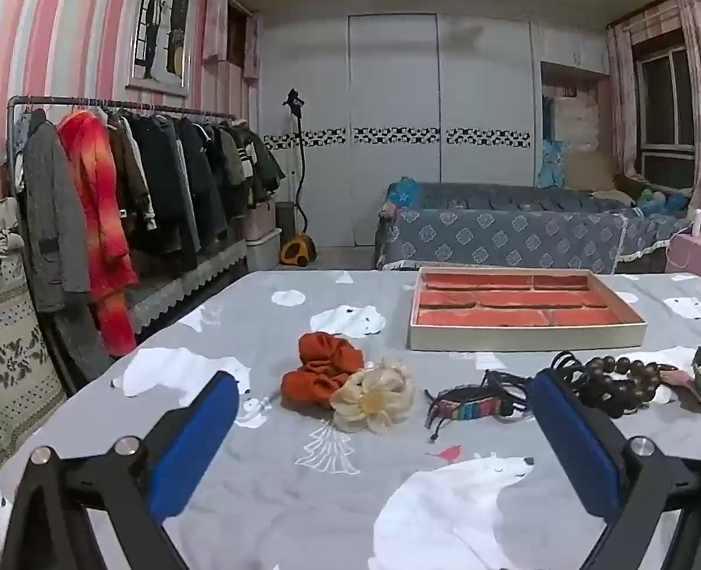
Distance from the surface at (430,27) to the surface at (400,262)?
9.4 feet
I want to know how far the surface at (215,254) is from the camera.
7.6 feet
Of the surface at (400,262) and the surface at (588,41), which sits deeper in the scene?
the surface at (588,41)
